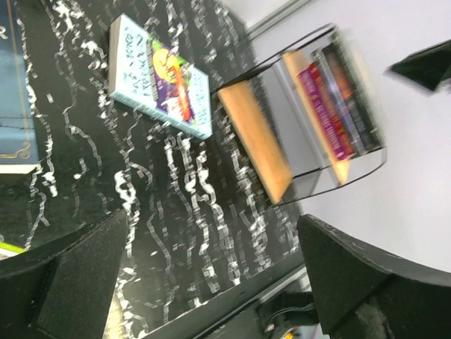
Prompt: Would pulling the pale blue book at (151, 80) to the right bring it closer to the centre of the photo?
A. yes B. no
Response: A.

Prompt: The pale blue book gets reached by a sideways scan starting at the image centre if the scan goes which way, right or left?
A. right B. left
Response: B.

